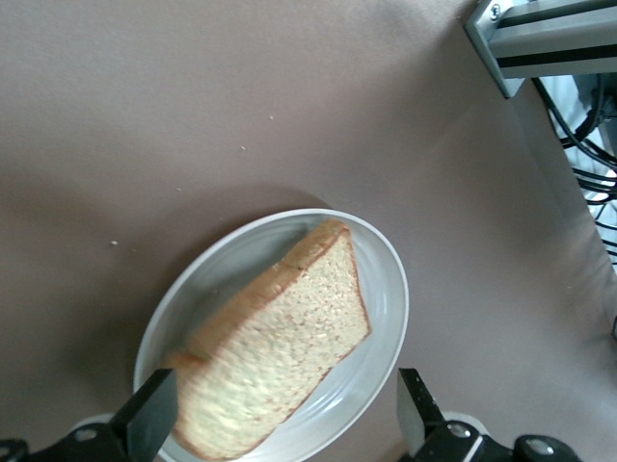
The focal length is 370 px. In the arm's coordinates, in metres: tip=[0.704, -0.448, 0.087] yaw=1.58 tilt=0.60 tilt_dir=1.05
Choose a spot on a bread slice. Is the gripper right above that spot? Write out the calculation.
Bread slice: at (254, 363)
Where the gripper would land: (255, 331)
Gap right in the image ~ -0.003 m
Gap up in the image ~ -0.018 m
Image right, in the arm's axes = (cos(yaw), sin(yaw)) = (cos(1.58), sin(1.58)) = (-0.009, 1.000)
Image up, in the arm's axes = (-sin(yaw), cos(yaw)) = (-1.000, -0.009)
Move = gap right * image right + gap up * image up = -0.003 * (-0.009, 1.000) + (-0.018) * (-1.000, -0.009) = (0.018, -0.003) m
Goal = tip + move = (0.704, -0.448) + (0.018, -0.003) = (0.722, -0.451) m
Length of the move = sqrt(0.018**2 + (-0.003)**2) = 0.018 m
Lined up (within 0.02 m)? 0.018 < 0.02, so yes
